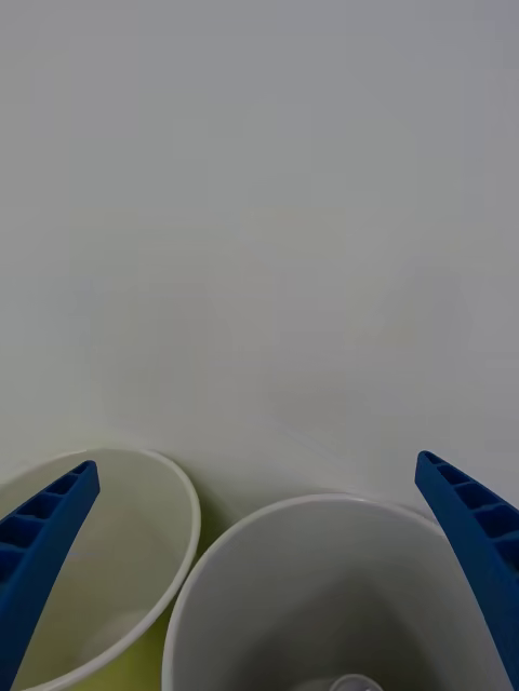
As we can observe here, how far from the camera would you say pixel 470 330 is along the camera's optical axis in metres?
0.242

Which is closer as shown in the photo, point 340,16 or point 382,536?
point 340,16

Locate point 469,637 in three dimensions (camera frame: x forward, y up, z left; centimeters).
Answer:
(28.0, -19.3, -14.3)

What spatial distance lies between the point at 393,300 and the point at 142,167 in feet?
0.603

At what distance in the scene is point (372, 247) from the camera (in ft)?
0.793

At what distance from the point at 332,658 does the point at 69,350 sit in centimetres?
36.9

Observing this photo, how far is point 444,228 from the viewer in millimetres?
223

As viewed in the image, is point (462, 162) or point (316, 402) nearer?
point (462, 162)

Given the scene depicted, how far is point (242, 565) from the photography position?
1.053 feet

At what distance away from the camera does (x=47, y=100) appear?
29.6cm

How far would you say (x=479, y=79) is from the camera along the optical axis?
19.6 cm

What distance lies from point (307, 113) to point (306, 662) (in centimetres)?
44.5

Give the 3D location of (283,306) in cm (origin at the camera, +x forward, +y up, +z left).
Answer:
(27.9, 2.8, -1.9)

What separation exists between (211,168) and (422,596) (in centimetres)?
34.2

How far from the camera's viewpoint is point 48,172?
0.317 m

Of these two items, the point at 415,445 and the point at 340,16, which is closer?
the point at 340,16

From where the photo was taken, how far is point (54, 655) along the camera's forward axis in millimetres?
393

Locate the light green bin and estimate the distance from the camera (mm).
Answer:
[130, 541], 437 mm
